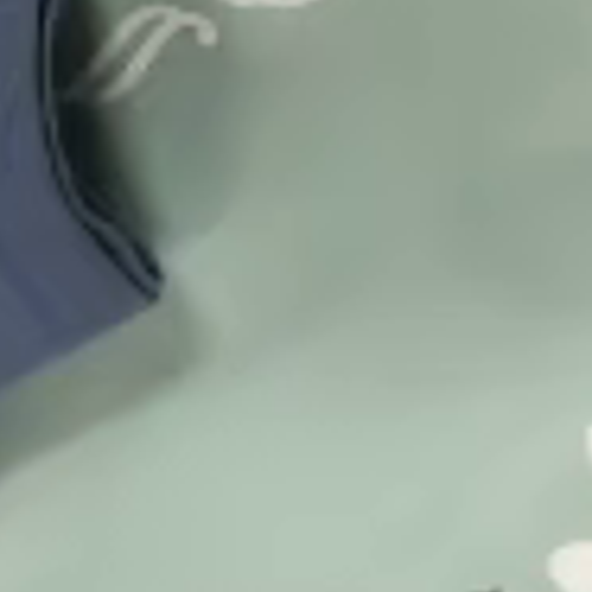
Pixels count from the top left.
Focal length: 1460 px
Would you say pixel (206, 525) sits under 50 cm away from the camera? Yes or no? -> Yes
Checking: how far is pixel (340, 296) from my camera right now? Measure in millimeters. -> About 214 mm from the camera.
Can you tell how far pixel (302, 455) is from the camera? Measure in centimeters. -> Pixel (302, 455) sits about 22.7 cm away.
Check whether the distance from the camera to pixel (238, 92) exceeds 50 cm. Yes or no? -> No
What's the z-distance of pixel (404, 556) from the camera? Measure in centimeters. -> Pixel (404, 556) sits about 22.5 cm away.
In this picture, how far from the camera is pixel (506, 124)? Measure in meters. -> Approximately 0.195 m.
